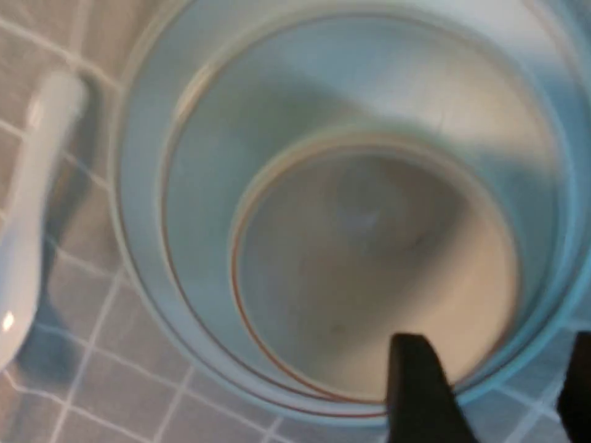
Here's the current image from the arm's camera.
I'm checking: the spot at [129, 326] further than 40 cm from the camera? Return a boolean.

False

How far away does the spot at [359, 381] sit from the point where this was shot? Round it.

Around 22 cm.

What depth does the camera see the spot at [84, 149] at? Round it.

Around 22 cm.

